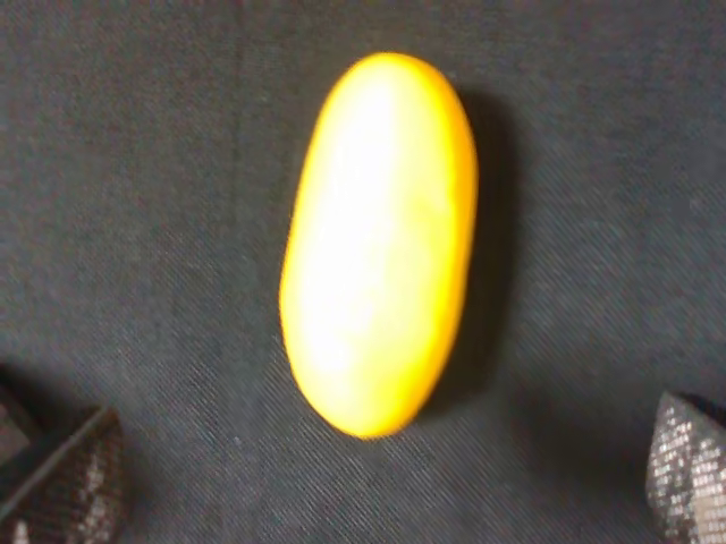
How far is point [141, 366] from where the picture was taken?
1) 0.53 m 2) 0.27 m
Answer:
2
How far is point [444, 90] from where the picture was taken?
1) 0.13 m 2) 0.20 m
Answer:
2
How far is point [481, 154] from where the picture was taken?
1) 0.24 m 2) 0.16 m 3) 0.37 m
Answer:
1
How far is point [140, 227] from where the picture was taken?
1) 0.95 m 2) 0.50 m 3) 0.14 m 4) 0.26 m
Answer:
4
